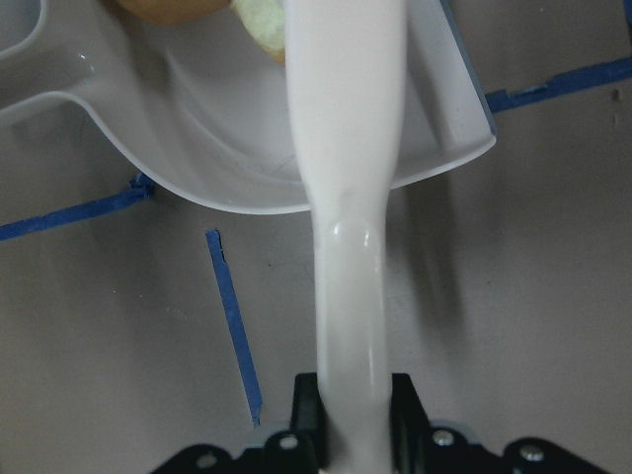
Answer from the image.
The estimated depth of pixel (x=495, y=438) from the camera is 25.9 centimetres.
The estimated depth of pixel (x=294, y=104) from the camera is 15.0 centimetres.
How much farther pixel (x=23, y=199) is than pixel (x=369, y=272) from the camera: 15.9 centimetres.
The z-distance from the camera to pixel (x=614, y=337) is 23.6 centimetres.
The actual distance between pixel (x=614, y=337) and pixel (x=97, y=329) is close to 31.0 centimetres.
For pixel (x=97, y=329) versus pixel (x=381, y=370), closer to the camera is pixel (x=381, y=370).
